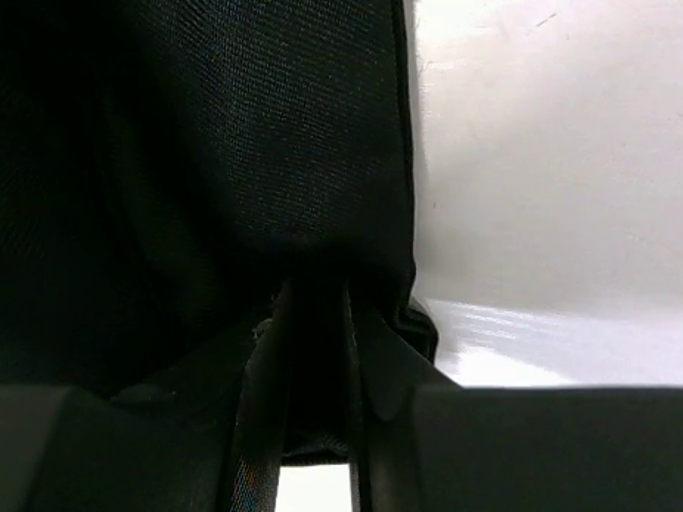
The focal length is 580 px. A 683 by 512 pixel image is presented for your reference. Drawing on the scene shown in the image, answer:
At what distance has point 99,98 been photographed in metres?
0.12

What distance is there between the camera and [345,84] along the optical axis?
4.06 inches

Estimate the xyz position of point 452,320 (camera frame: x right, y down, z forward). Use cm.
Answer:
(2.6, 1.5, 13.9)

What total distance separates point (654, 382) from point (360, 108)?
0.288 feet

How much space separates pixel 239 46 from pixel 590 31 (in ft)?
0.19

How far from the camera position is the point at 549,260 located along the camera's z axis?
11.5 centimetres

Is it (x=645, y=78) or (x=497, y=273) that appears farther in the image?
(x=497, y=273)

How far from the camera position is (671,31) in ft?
0.26

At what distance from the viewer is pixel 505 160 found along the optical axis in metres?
0.10

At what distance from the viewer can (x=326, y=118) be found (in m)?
0.11

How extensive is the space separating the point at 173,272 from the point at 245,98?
4.6 cm

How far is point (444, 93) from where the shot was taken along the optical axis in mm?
99

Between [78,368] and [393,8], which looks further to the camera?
[78,368]

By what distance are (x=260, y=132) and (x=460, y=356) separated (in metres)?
0.08

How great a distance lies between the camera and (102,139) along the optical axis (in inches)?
4.74

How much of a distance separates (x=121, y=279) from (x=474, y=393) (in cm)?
11.1

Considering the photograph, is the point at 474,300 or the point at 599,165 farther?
the point at 474,300

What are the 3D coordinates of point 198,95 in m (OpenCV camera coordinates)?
(-0.027, -0.031, 0.109)

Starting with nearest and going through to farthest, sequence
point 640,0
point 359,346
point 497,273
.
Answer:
point 640,0, point 359,346, point 497,273

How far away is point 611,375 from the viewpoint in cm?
12.9

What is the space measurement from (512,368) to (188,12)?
0.350 feet

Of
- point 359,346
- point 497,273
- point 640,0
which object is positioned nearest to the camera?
point 640,0

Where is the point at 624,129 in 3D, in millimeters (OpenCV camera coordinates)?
(45, -20, 90)
